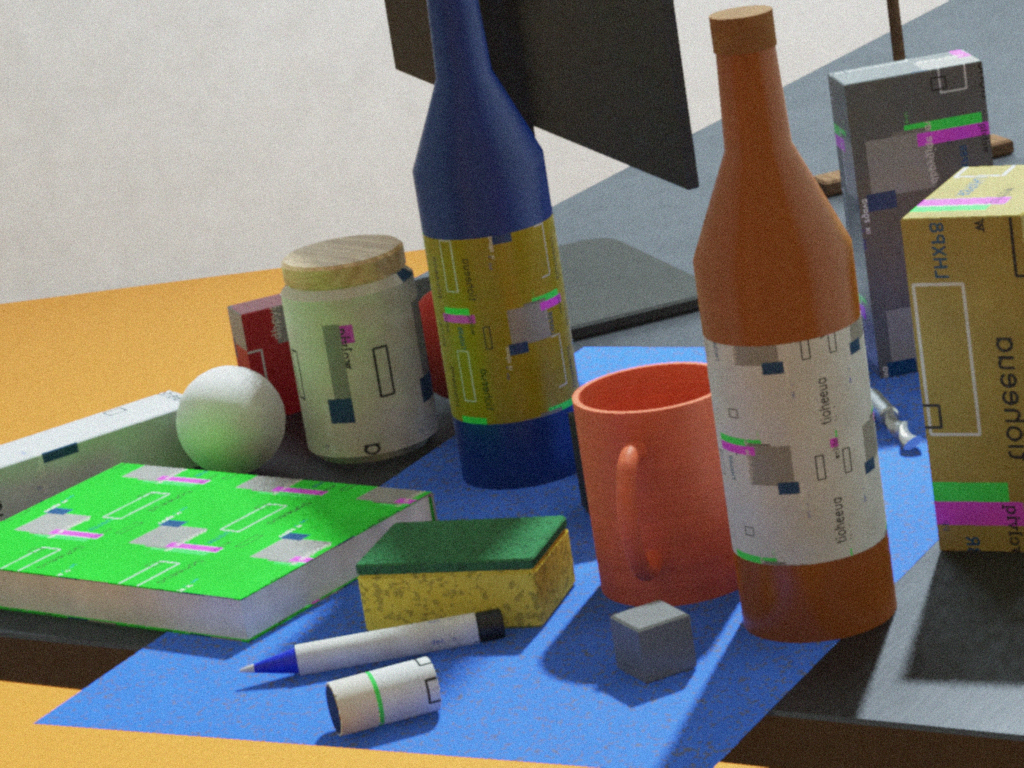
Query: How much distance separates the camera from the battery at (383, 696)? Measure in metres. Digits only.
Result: 1.44
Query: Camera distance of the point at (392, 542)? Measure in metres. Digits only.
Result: 1.59
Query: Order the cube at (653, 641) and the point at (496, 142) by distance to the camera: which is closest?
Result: cube at (653, 641)
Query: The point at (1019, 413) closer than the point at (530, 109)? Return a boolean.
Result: true
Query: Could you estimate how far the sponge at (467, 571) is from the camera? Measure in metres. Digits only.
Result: 1.55
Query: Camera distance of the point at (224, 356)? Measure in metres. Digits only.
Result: 4.72
